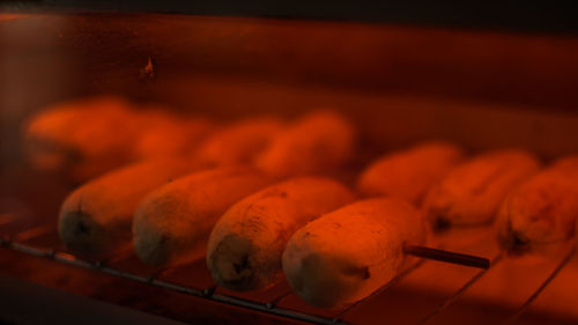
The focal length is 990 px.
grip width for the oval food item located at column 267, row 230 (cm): 4.7
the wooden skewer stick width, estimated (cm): 0.6
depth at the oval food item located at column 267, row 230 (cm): 54.3
